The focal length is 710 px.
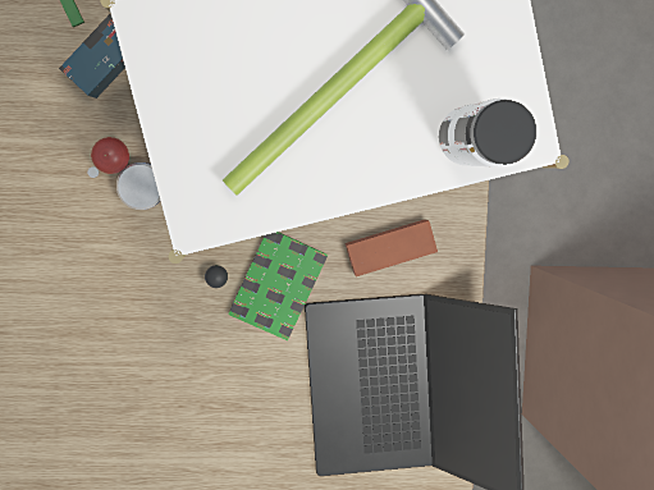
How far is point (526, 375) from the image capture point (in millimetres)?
2151

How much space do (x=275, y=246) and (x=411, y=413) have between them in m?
0.418

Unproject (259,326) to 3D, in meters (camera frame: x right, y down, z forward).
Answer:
(-0.127, 0.153, 1.324)

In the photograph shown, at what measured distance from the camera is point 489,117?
694 mm

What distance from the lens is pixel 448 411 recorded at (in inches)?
52.67

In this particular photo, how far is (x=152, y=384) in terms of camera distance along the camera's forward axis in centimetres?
133.6

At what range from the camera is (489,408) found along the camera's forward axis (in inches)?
49.53

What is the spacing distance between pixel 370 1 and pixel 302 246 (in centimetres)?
59.0

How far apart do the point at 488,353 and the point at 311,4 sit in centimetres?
70.8

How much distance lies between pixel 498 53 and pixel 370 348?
68.6cm

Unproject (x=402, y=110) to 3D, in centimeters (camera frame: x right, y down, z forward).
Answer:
(8.8, -15.6, 82.1)

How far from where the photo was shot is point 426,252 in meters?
1.317

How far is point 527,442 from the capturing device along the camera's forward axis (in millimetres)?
2203

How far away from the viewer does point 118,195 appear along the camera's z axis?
125.5 centimetres

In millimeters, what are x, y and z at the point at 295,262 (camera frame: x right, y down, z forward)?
(-60, 33, 1315)

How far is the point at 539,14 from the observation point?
6.700 feet
